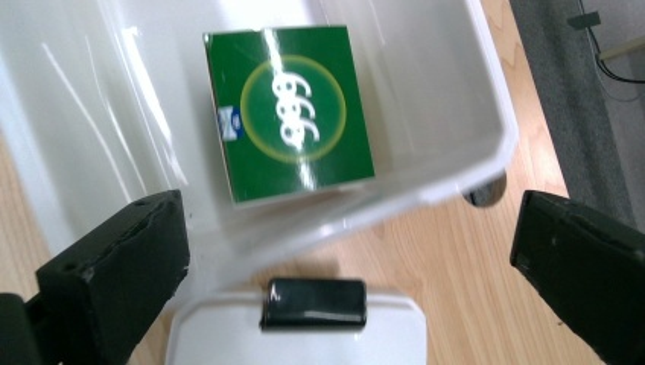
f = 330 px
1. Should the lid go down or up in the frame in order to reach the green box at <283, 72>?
up
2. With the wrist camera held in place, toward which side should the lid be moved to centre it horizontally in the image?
right
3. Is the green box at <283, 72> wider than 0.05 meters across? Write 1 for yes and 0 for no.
1
